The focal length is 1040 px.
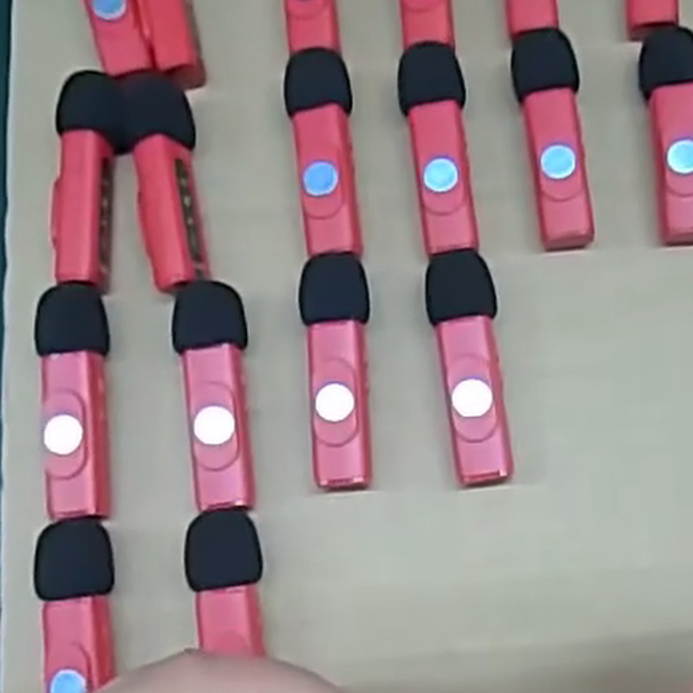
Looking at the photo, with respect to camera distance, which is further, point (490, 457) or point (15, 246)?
point (15, 246)

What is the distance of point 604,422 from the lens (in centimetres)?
29.0

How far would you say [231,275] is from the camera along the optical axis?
31.2cm

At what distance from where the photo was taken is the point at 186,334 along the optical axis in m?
0.29

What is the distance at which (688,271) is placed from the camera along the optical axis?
302mm

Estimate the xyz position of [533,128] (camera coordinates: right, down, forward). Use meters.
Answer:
(0.055, -0.064, 0.302)

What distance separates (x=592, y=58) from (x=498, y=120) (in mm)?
38

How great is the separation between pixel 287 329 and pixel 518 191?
81mm

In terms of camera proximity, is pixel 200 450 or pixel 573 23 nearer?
pixel 200 450

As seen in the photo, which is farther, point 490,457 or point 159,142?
point 159,142

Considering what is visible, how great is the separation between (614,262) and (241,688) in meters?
0.19

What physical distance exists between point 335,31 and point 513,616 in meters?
0.18

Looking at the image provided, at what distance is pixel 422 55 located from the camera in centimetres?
31.3

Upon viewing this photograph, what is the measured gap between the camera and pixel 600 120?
1.046 feet

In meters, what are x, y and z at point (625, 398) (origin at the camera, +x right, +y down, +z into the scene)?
(0.080, 0.015, 0.293)

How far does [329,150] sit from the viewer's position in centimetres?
30.2

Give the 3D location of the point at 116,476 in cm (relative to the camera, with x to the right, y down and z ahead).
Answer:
(-6.4, 3.7, 29.7)

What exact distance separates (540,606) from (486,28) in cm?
17.7

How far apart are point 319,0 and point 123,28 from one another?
0.196 ft

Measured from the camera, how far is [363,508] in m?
0.29

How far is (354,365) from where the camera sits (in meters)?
0.28
